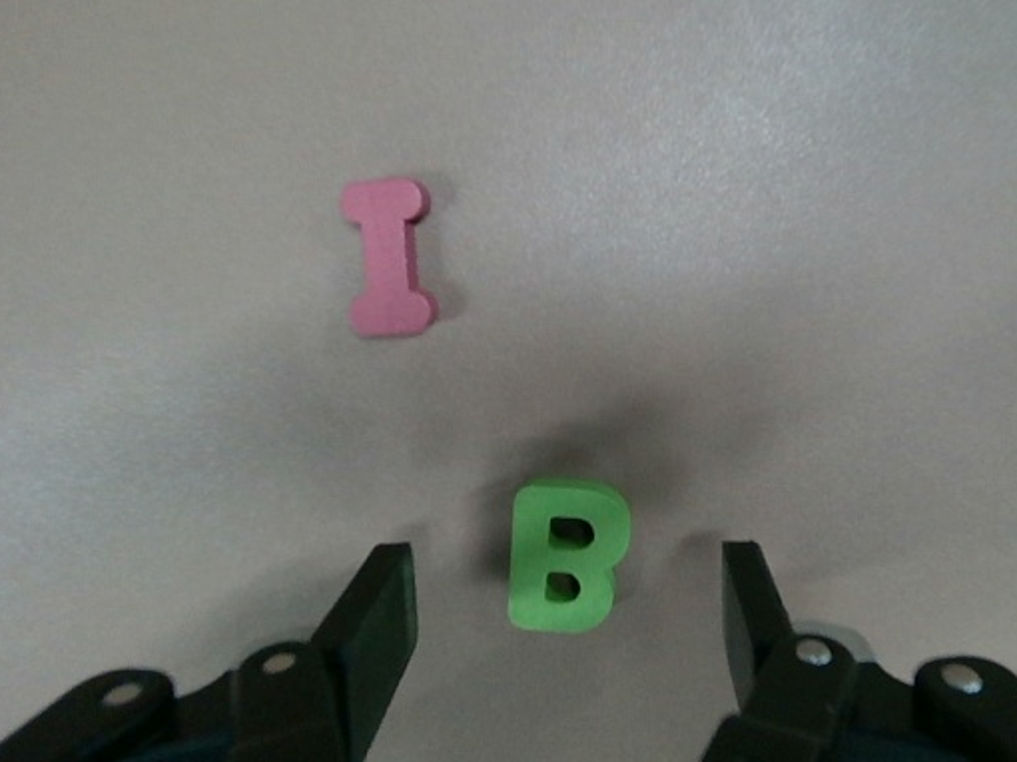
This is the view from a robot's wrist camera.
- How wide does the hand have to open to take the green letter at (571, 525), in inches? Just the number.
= 0.9
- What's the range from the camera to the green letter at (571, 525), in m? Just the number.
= 0.167
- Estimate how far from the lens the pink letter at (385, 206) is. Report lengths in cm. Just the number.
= 15.8
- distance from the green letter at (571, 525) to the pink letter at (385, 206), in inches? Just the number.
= 3.1
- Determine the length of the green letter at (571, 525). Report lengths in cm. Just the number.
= 3.2
